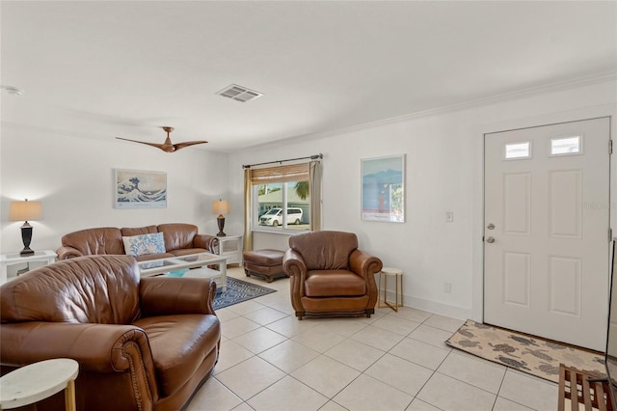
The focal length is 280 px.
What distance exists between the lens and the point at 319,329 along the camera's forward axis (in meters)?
3.01

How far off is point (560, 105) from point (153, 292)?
3948mm

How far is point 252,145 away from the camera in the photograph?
221 inches

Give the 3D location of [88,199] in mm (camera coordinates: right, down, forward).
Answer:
(-3582, -102, 4621)

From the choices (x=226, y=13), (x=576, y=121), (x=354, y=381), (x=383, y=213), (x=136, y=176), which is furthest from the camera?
(x=136, y=176)

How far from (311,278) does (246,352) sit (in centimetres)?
106

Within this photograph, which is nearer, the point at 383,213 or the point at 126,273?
the point at 126,273

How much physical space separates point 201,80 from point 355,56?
55.0 inches

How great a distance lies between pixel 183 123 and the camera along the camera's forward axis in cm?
395

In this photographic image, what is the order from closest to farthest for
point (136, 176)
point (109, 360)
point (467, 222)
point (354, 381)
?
1. point (109, 360)
2. point (354, 381)
3. point (467, 222)
4. point (136, 176)

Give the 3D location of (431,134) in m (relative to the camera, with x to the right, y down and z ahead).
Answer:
(1.50, -0.86, 3.46)

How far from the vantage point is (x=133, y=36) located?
6.20ft

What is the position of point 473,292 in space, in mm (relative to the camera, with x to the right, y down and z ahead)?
(1825, 963, 3137)

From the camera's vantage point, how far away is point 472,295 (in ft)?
10.3

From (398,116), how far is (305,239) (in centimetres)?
204

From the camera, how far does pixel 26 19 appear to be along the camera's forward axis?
5.60ft

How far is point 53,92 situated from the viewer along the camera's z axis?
2.81 meters

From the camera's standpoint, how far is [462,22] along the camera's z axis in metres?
1.76

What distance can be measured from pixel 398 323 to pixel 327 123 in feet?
8.85

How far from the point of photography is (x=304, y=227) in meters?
5.22

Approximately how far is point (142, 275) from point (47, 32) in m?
2.38

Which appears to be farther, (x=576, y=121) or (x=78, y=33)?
(x=576, y=121)

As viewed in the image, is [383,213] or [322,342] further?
[383,213]
